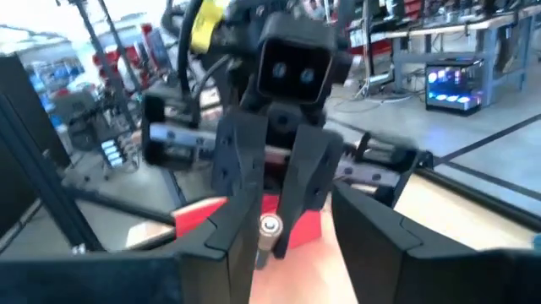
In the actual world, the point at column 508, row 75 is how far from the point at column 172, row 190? approx. 355 centimeters
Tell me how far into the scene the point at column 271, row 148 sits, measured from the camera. approx. 18 centimeters
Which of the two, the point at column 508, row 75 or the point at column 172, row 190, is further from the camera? the point at column 508, row 75
